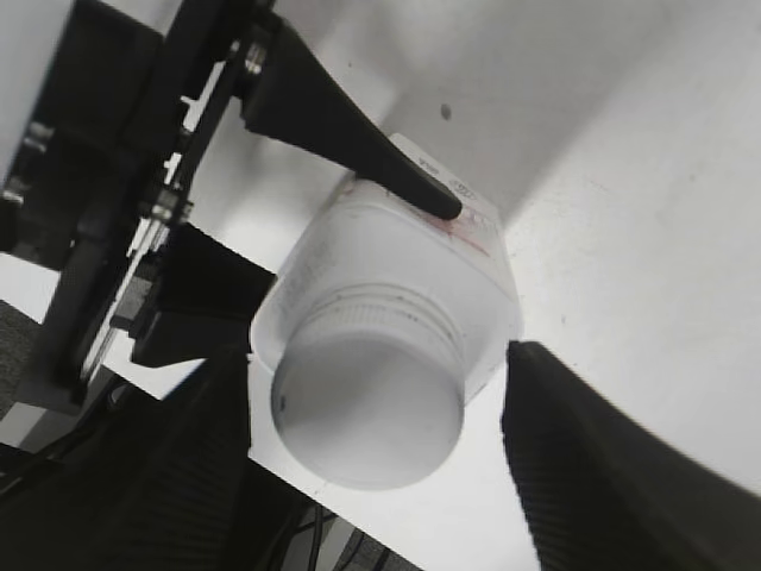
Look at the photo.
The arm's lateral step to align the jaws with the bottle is 0.2 cm to the right.
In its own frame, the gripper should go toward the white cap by 0.2 cm to the left and 0.7 cm up.
